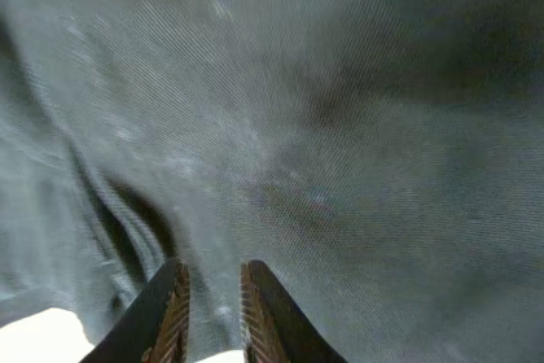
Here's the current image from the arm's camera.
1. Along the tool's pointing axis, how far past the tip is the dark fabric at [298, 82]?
Roughly 0.070 metres.
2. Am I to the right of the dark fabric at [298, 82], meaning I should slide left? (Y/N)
N.
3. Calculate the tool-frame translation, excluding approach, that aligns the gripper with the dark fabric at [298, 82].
Right: 0.030 metres; up: 0.024 metres.
